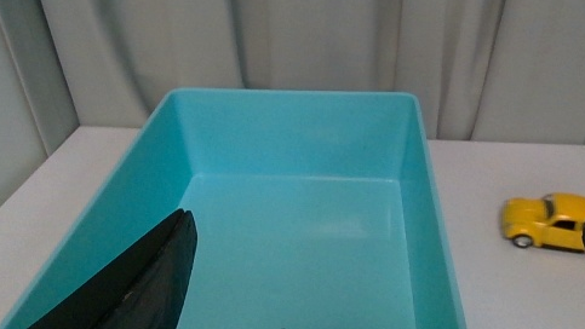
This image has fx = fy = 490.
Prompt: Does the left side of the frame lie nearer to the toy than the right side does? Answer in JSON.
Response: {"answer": "no"}

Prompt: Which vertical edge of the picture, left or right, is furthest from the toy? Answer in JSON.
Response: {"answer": "left"}

